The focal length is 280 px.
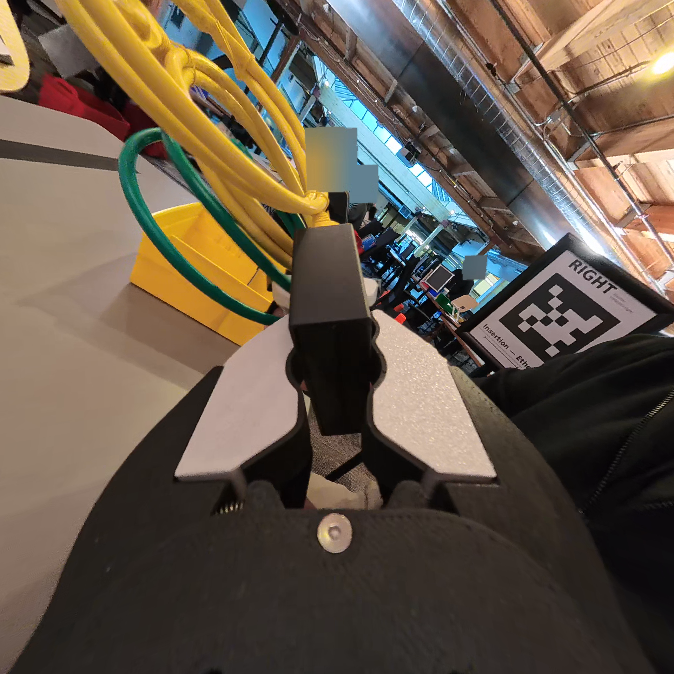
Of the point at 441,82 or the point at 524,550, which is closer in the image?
the point at 524,550

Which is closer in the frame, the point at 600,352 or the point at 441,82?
the point at 600,352

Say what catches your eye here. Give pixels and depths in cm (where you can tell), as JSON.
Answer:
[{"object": "yellow bin", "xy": [181, 295], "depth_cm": 40.6}, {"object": "green cord", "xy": [153, 233]}, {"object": "grey table", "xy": [54, 291], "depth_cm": 31.4}, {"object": "black switch", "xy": [328, 291], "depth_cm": 9.9}]

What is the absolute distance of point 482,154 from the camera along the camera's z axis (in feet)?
12.572

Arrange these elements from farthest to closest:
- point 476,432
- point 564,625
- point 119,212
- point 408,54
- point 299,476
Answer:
point 408,54 > point 119,212 > point 299,476 > point 476,432 > point 564,625

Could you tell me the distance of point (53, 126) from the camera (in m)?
0.570

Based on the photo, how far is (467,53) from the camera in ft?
9.812

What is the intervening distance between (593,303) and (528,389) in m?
0.367

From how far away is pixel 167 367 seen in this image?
338mm

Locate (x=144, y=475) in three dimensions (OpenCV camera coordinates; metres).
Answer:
(-0.042, 0.030, 0.062)

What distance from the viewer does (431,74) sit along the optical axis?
3445mm

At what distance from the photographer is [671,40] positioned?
7.488 feet

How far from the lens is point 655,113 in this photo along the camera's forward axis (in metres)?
2.825

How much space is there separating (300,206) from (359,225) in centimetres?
281.2

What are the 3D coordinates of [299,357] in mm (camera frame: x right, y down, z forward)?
(-13, 7, 102)

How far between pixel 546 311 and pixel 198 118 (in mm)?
746

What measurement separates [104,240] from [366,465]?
53.3cm

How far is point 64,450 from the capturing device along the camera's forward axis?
222 millimetres
